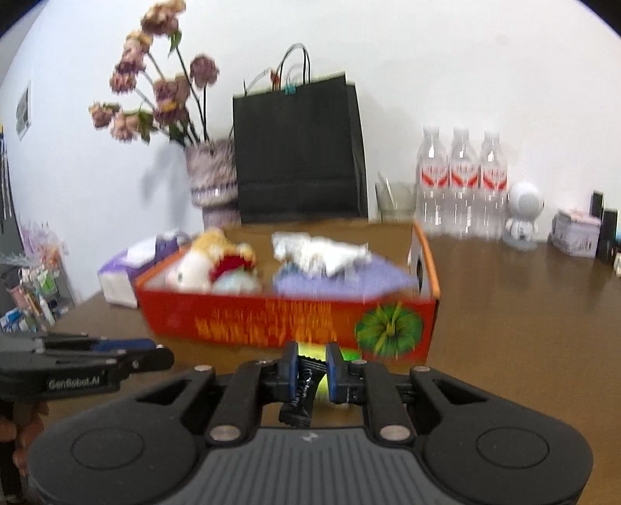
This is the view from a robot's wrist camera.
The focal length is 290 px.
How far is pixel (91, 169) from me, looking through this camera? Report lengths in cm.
Close to 87.1 cm.
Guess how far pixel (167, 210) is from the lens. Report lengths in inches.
Pixel (167, 210) sits about 32.1 in away.
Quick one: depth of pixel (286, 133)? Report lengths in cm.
That's 50.0 cm.
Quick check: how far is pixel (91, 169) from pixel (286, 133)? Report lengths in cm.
It comes to 95.5 cm.
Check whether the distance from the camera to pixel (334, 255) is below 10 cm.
no
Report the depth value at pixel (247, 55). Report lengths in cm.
Roughly 52.9 cm.
